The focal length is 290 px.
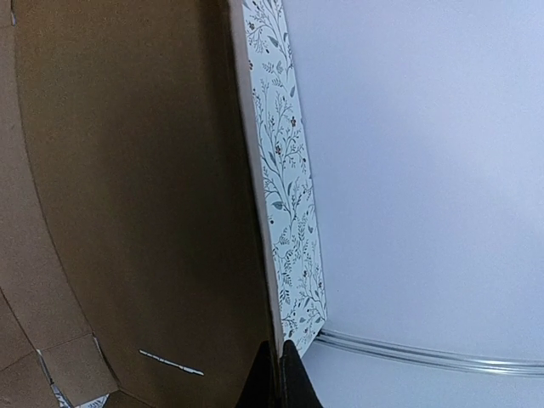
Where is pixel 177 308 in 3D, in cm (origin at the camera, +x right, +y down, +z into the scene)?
(-5.3, 5.8, 14.7)

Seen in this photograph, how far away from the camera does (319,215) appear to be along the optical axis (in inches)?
23.82

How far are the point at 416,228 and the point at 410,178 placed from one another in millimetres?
97

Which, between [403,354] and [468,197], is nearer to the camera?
[468,197]

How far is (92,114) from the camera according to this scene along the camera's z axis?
0.421 ft

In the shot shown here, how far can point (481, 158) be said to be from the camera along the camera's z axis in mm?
394

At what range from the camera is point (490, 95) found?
13.73 inches

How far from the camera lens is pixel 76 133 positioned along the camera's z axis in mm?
135

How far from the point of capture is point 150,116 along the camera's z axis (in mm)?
119

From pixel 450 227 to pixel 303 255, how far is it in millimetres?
290

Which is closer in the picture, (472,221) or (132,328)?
(132,328)

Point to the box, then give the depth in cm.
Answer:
[128,170], 13.1 cm

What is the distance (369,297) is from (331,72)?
481 mm

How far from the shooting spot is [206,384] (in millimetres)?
160

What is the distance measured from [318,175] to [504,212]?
1.206 ft

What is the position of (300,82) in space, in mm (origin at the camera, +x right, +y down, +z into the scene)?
(51, -228, 516)

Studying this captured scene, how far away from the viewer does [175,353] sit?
0.161m

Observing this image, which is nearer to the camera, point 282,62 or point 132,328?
point 132,328
